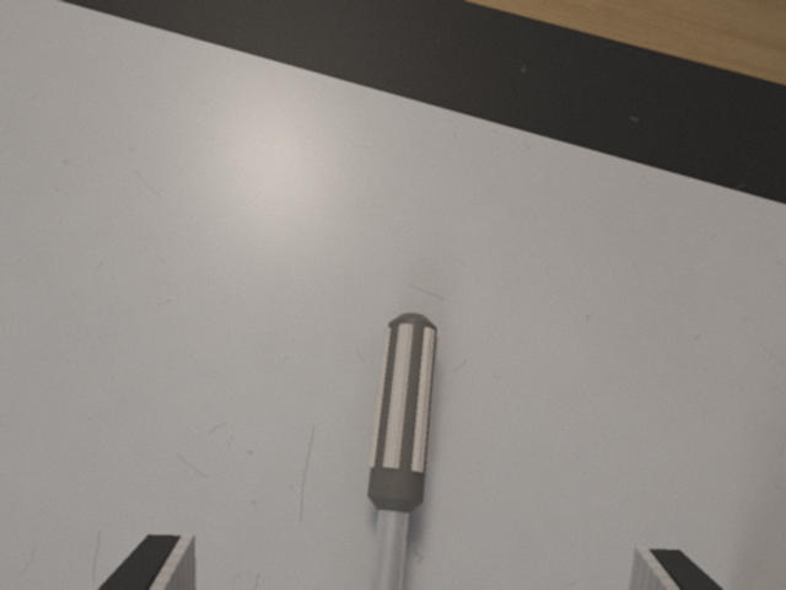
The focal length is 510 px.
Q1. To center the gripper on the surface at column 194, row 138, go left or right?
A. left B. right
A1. A.

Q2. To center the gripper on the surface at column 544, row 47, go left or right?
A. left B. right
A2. B.

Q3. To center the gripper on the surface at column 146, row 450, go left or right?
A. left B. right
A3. A.

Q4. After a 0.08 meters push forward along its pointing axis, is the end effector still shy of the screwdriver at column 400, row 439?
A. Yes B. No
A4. B.

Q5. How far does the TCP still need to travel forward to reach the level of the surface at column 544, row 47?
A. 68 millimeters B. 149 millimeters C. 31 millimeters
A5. B.

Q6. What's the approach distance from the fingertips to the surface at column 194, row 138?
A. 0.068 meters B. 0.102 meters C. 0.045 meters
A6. B.

